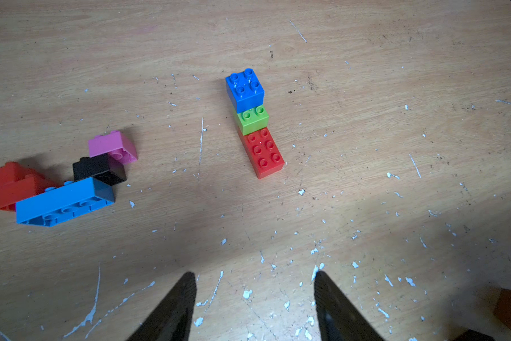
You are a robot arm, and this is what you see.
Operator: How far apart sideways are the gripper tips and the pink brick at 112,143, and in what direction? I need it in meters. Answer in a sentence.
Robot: I need to move sideways to line up with the pink brick at 112,143, and the move is 0.140 meters to the left.
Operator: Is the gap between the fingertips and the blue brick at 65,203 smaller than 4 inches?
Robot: No
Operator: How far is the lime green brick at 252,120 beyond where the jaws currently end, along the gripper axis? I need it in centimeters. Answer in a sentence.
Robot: The remaining forward travel before the fingers are even with the lime green brick at 252,120 is 14.6 centimeters.
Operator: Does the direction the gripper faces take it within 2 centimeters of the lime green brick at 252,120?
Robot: No
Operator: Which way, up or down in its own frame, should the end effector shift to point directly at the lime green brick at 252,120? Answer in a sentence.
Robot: In the end effector's frame, the vertical direction toward the lime green brick at 252,120 is up.
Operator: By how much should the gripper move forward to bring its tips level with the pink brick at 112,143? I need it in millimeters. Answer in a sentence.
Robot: The forward distance from the fingertips along the tool axis to the pink brick at 112,143 is 122 millimeters.
